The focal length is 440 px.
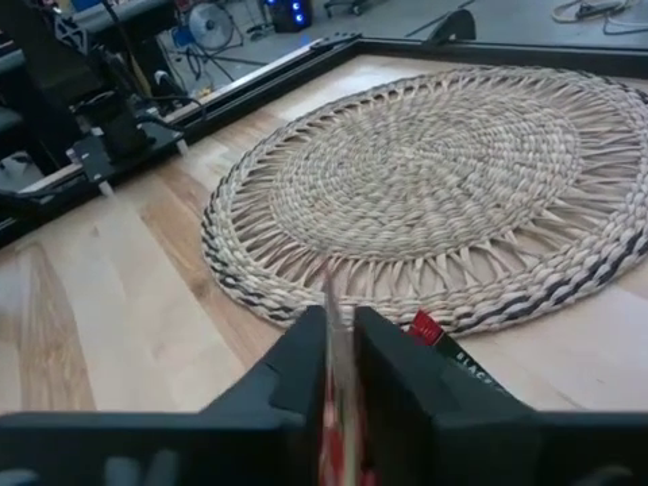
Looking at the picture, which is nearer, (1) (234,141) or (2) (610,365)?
(2) (610,365)

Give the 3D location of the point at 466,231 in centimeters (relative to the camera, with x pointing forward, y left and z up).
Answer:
(28.3, -8.9, 0.7)

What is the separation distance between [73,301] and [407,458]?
35.0cm

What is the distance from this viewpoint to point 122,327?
0.30 m

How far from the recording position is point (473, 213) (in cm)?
29.4

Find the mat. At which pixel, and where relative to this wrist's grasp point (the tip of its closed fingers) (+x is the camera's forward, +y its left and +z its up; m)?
[456,176], offset (0.221, -0.094, 0.069)

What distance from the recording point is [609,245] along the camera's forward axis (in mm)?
245

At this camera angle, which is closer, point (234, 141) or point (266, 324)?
point (266, 324)

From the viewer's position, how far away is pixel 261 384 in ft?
0.22

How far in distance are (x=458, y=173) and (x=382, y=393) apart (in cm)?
27.8

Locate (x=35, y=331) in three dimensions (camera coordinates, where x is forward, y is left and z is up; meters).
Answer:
(0.325, 0.225, -0.069)

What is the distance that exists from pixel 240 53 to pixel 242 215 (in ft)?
13.18

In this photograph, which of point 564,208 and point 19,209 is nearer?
point 564,208

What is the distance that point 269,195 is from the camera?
387 millimetres

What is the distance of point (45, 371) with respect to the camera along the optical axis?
0.941ft

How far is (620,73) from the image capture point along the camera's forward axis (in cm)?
38.6

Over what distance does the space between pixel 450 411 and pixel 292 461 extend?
0.03 m

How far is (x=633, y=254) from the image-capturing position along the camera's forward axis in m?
0.24
